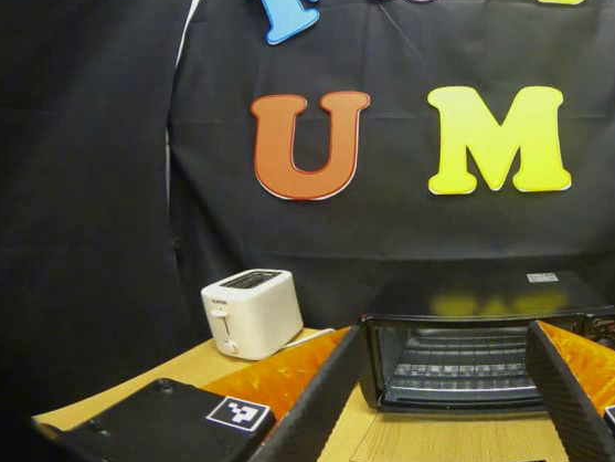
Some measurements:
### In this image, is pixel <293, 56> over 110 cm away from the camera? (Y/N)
N.

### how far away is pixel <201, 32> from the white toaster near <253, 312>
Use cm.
Approximately 86.8 cm.

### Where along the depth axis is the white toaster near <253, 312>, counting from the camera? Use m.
Approximately 0.612 m.

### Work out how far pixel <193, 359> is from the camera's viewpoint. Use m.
Approximately 0.660 m.

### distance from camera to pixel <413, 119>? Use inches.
Approximately 28.8 in.

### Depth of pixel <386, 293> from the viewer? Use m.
Approximately 0.510 m.

